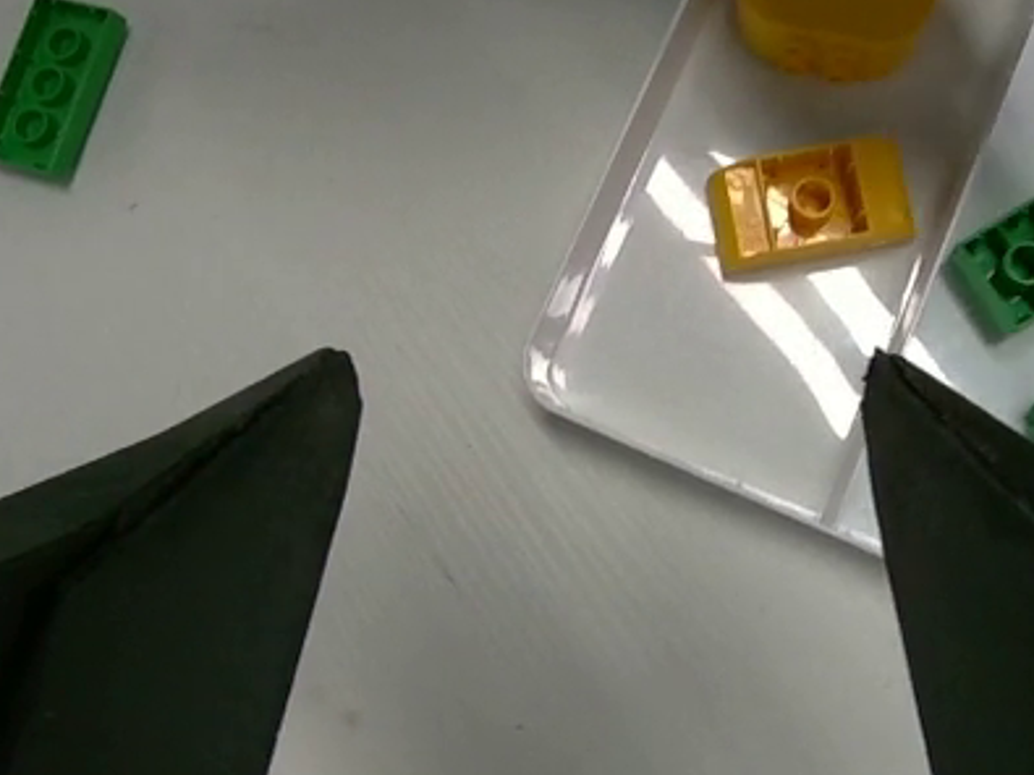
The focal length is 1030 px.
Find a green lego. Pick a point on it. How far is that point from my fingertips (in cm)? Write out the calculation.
Where the fingertips would meet: pixel (609, 378), depth ≈ 14.9 cm
Green lego: pixel (43, 111), depth ≈ 35.9 cm
Ahead = object depth − fingertip depth = 35.9 − 14.9 = 21.0 cm
Right of the fingertips ≈ -20.9 cm
Down from the fingertips ≈ -7.1 cm
Straight-line distance = √(ahead² + right² + down²) = √(21.0² + (-20.9)² + (-7.1)²) = 30.5 cm
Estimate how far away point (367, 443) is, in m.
0.34
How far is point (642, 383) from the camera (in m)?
0.33
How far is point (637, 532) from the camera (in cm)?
32.4
